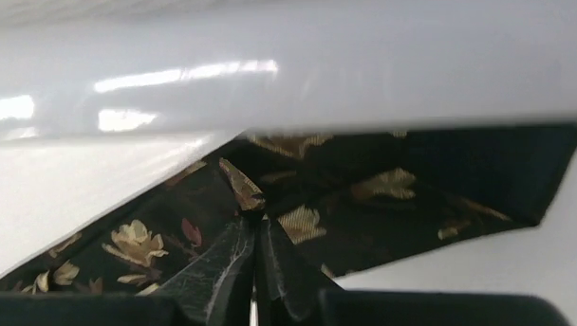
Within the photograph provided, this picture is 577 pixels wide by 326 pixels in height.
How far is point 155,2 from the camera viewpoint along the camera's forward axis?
0.163 metres

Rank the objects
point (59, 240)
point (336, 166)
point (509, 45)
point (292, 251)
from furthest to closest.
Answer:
point (59, 240)
point (336, 166)
point (509, 45)
point (292, 251)

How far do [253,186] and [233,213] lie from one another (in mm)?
15

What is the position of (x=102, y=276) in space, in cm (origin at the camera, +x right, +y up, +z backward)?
(-9.1, -5.5, -19.1)

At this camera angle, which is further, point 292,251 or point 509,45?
point 509,45

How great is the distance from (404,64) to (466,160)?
4.5 centimetres

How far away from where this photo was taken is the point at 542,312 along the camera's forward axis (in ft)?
0.110

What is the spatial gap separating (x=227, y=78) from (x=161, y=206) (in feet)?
0.205

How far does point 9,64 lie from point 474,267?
0.728ft

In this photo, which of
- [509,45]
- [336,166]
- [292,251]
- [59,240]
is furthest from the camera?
[59,240]

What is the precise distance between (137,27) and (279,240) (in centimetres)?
10.8

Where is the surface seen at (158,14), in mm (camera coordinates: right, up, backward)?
(-52, 59, -162)

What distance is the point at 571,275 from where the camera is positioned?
17.2cm

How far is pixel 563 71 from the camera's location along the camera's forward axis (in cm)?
14.8

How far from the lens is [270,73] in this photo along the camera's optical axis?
165mm

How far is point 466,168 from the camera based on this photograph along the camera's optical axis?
16.5 cm

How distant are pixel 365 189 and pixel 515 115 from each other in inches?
2.40

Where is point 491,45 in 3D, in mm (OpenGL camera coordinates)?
(71, 41, -149)

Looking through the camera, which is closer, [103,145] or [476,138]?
[476,138]

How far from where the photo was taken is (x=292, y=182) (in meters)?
0.172

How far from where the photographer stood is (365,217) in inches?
6.79

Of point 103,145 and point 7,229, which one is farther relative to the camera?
point 7,229

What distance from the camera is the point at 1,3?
0.168 meters
